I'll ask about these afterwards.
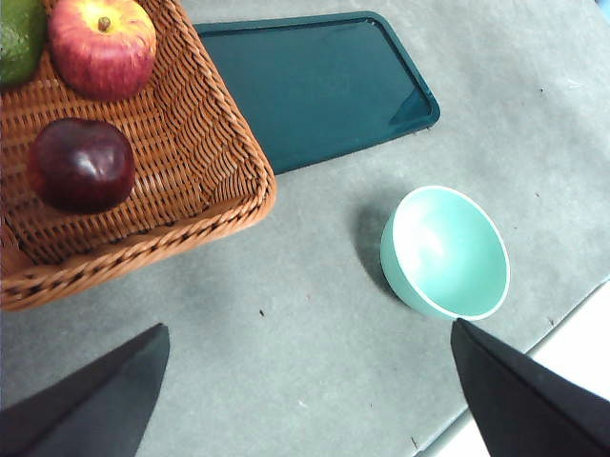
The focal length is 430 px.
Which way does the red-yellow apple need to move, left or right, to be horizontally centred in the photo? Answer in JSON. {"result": "right"}
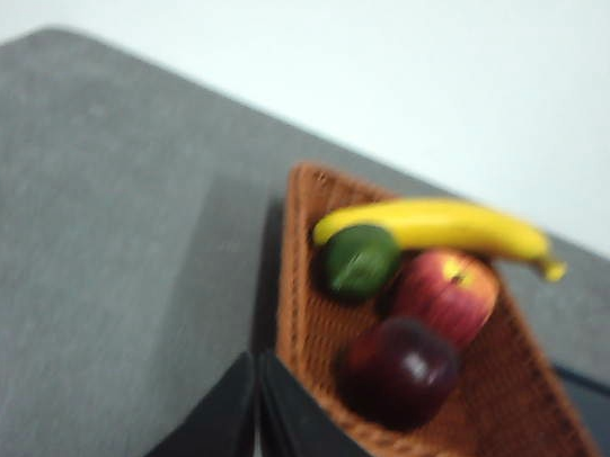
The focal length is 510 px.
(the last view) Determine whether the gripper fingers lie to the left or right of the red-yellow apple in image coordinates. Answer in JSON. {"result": "left"}
